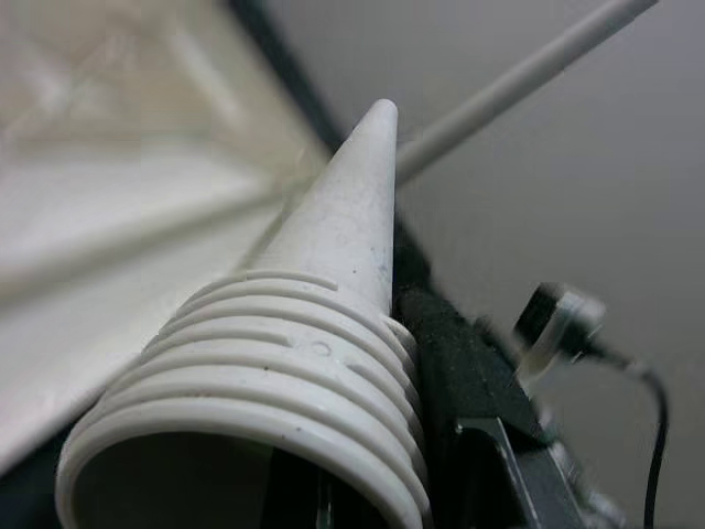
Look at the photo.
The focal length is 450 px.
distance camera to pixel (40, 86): 24.3 centimeters
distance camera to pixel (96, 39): 30.1 centimeters
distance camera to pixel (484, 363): 6.7 centimeters
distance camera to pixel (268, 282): 6.9 centimeters
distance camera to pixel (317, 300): 6.6 centimeters
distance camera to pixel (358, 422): 5.8 centimeters
